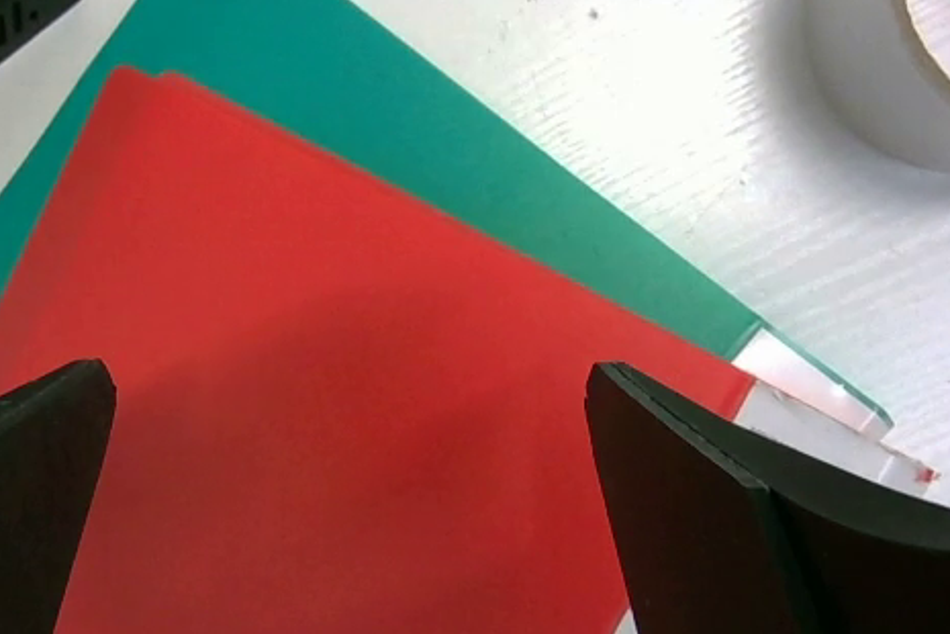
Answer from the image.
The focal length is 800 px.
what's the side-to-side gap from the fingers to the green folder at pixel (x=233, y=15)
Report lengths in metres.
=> left: 0.037 metres
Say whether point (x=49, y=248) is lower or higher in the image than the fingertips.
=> higher
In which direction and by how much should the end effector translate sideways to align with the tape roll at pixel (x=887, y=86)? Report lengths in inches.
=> right: 5.0 inches
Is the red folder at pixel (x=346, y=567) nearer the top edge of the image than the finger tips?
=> no
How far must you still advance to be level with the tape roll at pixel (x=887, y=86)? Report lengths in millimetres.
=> about 74 millimetres
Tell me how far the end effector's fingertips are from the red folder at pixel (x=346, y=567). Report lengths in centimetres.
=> about 9.2 centimetres
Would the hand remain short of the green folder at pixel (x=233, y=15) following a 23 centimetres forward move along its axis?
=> no
